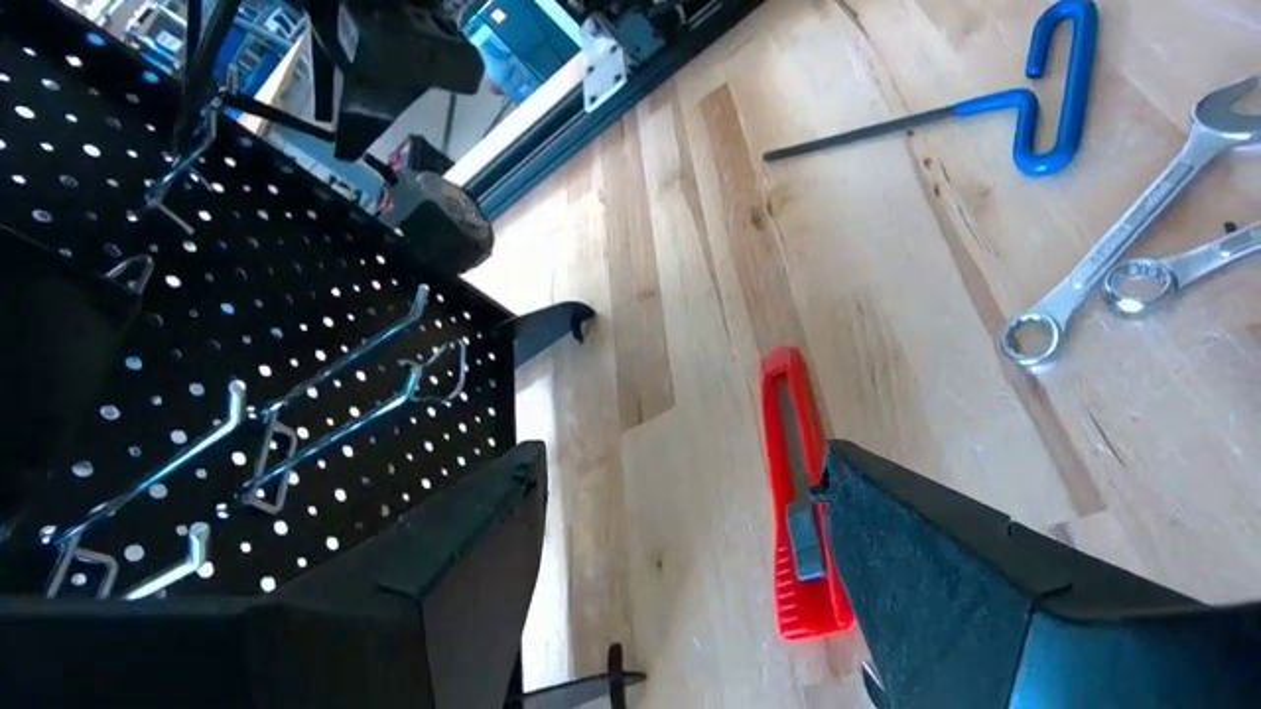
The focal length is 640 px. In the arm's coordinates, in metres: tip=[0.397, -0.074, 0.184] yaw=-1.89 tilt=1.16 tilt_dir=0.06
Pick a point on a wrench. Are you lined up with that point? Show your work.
Wrench: pixel (1224, 128)
Going straight down, the gripper lands at: (1013, 663)
Offset right in the picture ≈ 0.140 m
Offset up in the picture ≈ 0.169 m
Picture right, in the arm's axes = (cos(yaw), sin(yaw)) = (cos(-1.89), sin(-1.89)) = (-0.314, -0.949)
Picture up, in the arm's axes = (-sin(yaw), cos(yaw)) = (0.949, -0.314)
Move = offset right * picture right + offset up * picture up = 0.140 * (-0.314, -0.949) + 0.169 * (0.949, -0.314) = (0.116, -0.186) m
New position = tip + move = (0.397, -0.074) + (0.116, -0.186) = (0.513, -0.260) m
Length of the move = sqrt(0.116^2 + (-0.186)^2) = 0.219 m
Lined up (within 0.02 m)? 0.219 >= 0.02, so no
